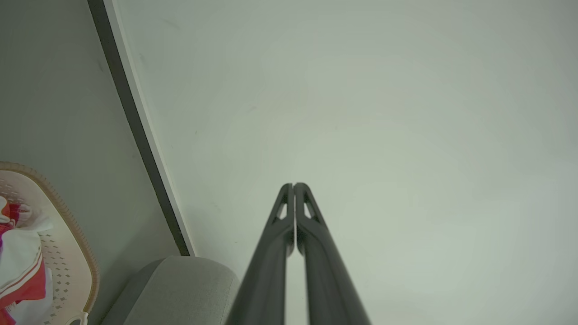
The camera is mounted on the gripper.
the spot at pixel (x=501, y=126) distance from lens (meters):
0.623
distance from camera to the spot at pixel (x=512, y=82) (meters):
0.559
relative depth the spot at pixel (x=160, y=89) wrt the spot at pixel (x=79, y=78) (meters):
0.114
which nearer the spot at pixel (x=519, y=73) vs the spot at pixel (x=428, y=312):
spot at pixel (x=519, y=73)
camera range to the spot at pixel (x=446, y=143) (meters):
0.660
